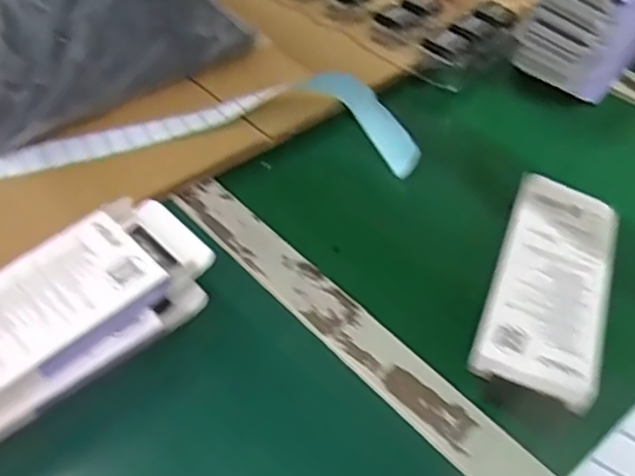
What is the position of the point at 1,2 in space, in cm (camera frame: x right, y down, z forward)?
(-22.2, -16.5, 45.0)

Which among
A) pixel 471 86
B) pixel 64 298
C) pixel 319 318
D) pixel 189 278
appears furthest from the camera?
pixel 471 86

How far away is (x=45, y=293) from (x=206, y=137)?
0.23 meters

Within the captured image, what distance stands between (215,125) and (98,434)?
0.881 feet

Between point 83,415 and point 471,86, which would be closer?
point 83,415

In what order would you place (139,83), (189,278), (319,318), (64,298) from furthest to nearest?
(139,83) > (319,318) > (189,278) > (64,298)

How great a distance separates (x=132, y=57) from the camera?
0.55m

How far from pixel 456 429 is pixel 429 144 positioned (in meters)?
0.31

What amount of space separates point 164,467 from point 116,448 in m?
0.04

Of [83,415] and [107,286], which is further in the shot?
[83,415]

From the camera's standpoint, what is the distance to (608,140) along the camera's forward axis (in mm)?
667

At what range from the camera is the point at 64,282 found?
0.37 meters

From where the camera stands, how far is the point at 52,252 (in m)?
0.38

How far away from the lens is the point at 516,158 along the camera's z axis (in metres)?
0.66

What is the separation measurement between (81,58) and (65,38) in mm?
29

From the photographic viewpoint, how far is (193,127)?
0.56 metres

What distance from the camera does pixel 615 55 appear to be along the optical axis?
654 mm

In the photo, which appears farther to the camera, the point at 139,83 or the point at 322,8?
the point at 322,8

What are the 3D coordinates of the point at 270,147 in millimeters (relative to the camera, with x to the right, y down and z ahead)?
(-42, -79, 576)

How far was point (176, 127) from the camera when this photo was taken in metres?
0.56

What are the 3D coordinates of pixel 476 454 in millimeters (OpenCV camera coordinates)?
(93, 127, 392)

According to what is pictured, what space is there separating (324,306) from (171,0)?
0.33 m

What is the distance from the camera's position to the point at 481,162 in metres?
0.64
